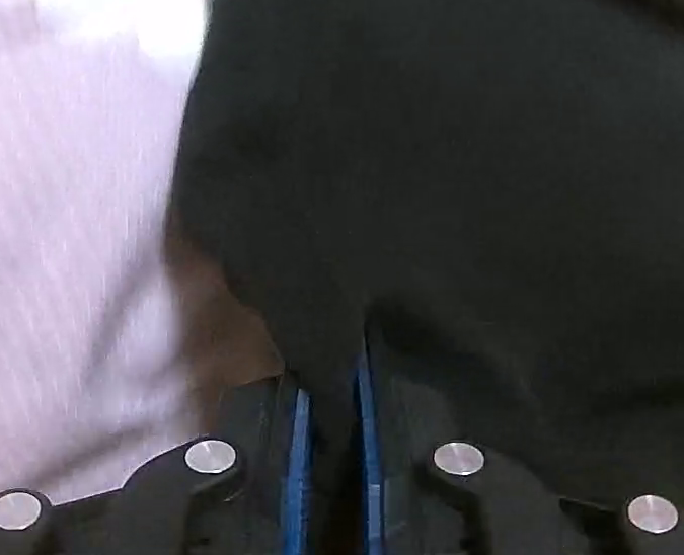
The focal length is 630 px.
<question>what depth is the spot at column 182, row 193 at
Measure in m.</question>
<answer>0.141 m, roughly.</answer>
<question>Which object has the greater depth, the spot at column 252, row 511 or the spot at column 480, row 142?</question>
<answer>That's the spot at column 480, row 142.</answer>
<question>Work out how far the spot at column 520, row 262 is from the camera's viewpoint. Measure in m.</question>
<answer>Maybe 0.183 m.</answer>
